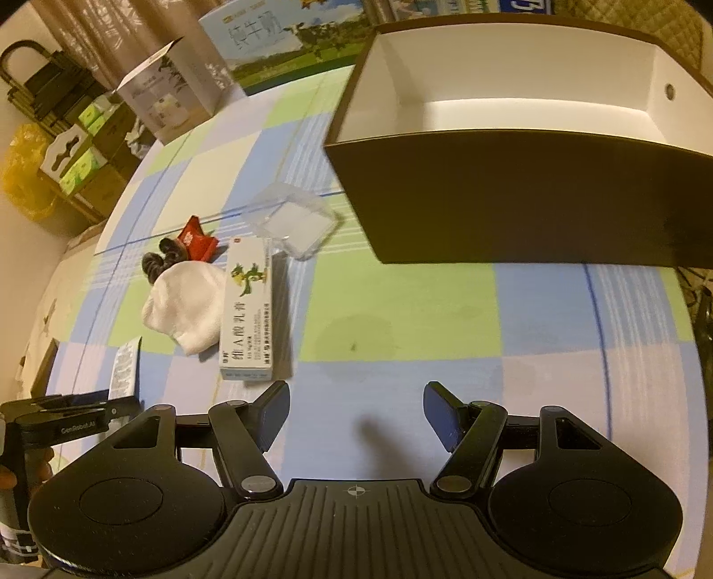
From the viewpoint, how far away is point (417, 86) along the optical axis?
1.073 ft

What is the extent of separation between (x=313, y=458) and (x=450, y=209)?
0.185 meters

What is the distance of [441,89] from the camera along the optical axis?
1.064ft

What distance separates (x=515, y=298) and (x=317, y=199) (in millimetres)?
214

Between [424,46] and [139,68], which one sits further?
[139,68]

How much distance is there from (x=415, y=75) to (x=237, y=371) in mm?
361

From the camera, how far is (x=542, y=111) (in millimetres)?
288

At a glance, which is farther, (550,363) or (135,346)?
(135,346)

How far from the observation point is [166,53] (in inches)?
15.33

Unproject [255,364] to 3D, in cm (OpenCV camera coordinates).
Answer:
(-7.0, 3.9, 22.5)

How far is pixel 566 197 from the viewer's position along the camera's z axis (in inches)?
6.19

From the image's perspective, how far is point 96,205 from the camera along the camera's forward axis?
1.051 m

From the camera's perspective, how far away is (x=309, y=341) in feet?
0.833

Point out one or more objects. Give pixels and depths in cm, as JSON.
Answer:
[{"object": "brown box", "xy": [512, 196], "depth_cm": 16.8}]

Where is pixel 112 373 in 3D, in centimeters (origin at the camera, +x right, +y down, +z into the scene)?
(-27.8, 7.4, 30.3)

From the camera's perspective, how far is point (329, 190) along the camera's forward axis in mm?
326

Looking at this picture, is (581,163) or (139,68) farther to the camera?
(139,68)

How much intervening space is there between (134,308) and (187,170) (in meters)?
0.252
